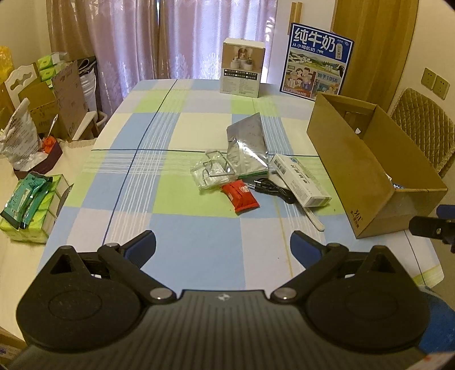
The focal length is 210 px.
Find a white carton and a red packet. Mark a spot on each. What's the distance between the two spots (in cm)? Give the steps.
White carton: pixel (308, 191), depth ≈ 33.2 cm
Red packet: pixel (237, 191), depth ≈ 36.0 cm
Difference across the image ≈ 11.7 cm
Depth difference = 36.0 − 33.2 = 2.8 cm
Total distance = √(difference across the image² + depth difference²) = √(11.7² + 2.8²) = 12.0 cm
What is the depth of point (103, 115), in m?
1.476
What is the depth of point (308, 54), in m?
0.593
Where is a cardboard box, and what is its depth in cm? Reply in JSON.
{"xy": [359, 161], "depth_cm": 31.7}
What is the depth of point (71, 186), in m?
0.680
